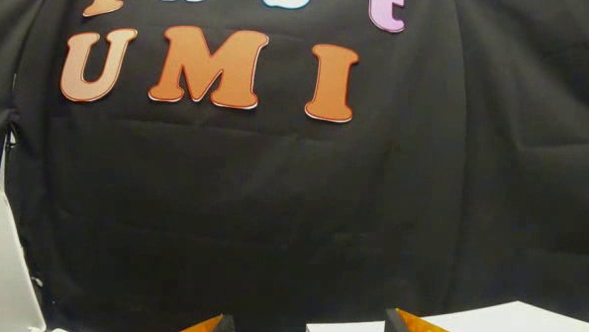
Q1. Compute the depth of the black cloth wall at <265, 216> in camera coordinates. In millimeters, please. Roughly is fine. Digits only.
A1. 1062

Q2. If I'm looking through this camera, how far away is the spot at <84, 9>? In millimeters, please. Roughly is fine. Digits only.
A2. 1024

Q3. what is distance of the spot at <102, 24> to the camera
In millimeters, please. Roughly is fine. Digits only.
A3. 1033

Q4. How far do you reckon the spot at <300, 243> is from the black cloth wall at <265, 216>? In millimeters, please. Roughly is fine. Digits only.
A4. 159

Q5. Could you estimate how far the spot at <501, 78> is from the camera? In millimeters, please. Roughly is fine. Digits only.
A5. 963

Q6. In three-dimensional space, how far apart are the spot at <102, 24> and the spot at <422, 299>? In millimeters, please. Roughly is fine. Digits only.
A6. 1851

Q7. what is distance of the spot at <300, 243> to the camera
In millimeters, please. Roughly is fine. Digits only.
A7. 1066

